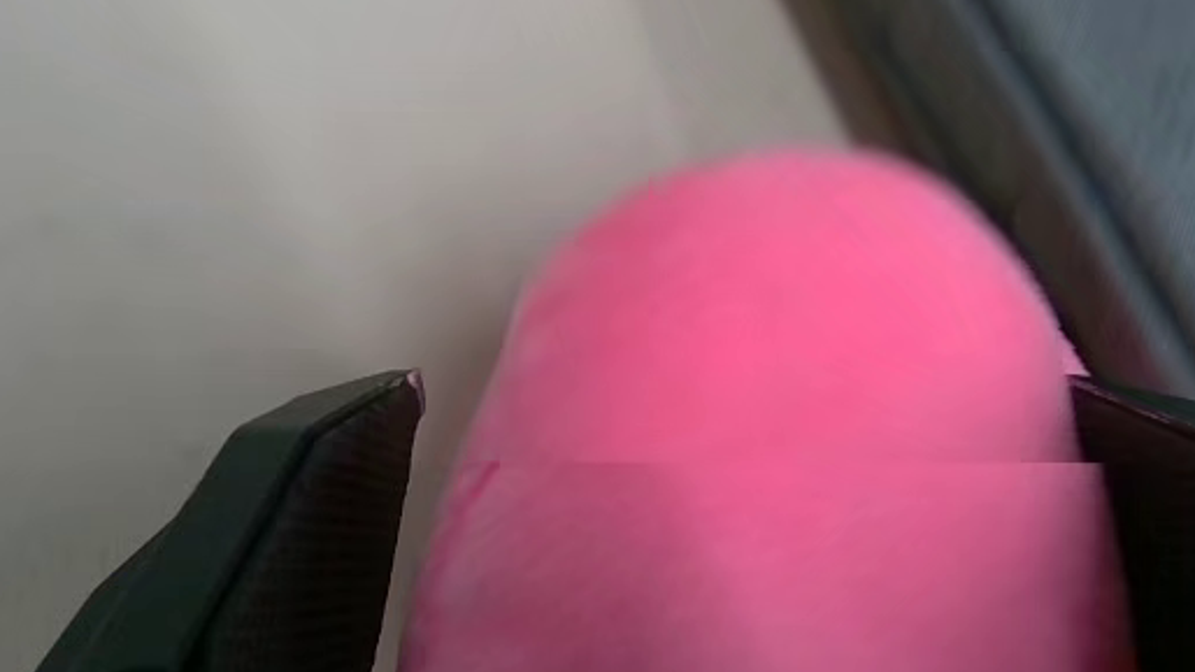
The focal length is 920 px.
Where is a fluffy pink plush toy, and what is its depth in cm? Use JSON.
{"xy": [770, 601], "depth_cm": 6.5}
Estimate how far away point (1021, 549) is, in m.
0.07
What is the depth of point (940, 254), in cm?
8.8
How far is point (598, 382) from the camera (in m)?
0.07
